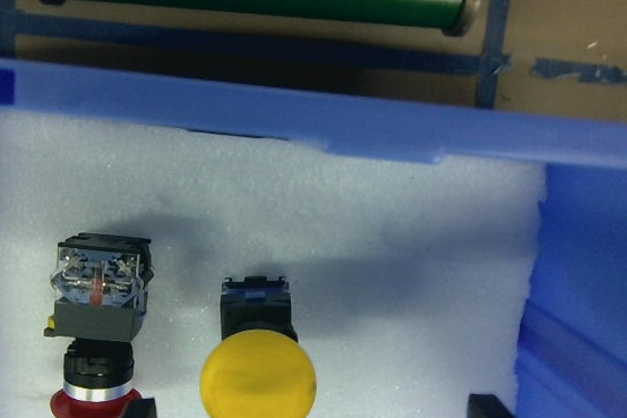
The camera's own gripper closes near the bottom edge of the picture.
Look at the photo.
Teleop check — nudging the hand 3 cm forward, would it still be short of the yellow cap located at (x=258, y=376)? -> No
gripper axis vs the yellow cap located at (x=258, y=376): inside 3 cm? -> Yes
